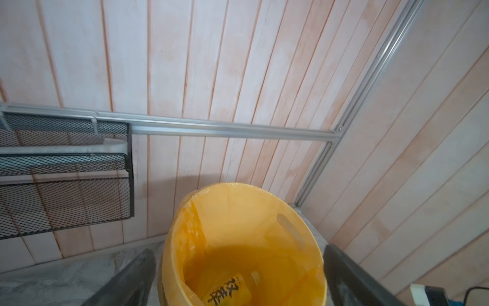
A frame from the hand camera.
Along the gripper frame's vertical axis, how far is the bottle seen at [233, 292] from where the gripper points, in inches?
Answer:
13.9 down
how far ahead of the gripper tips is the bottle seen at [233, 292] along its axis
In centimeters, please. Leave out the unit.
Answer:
16.5
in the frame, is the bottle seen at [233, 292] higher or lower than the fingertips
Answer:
lower
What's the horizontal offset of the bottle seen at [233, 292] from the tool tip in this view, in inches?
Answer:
0.5 left
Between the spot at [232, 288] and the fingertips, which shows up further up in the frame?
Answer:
the fingertips
